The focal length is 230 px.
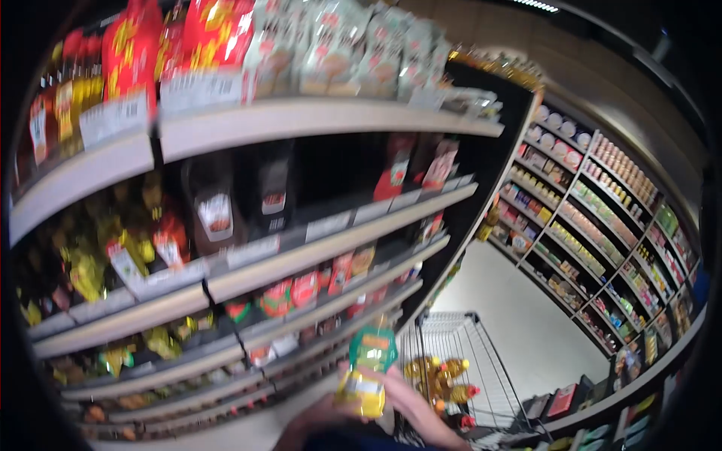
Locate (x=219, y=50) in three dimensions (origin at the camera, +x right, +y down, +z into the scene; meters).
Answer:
(-0.163, -0.192, 0.165)

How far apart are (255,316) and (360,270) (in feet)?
1.153

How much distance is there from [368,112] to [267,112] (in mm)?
135

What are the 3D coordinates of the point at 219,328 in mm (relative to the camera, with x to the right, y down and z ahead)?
(-390, 282, 476)

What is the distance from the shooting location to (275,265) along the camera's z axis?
0.357 meters

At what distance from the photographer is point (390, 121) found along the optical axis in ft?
1.053

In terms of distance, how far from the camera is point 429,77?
1.623 feet

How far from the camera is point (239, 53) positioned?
0.183 meters

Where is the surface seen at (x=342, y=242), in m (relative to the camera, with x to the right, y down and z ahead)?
(-0.048, 0.041, 0.462)

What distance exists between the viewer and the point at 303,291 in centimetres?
56.3

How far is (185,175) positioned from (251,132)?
110 mm

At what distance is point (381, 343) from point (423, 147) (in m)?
0.526

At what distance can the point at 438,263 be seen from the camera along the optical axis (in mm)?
1119

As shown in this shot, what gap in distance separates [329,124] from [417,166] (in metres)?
0.449

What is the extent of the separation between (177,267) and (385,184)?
45.4cm

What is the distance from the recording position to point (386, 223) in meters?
0.543

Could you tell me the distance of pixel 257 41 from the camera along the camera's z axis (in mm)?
192

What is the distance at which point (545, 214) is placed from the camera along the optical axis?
2396 mm
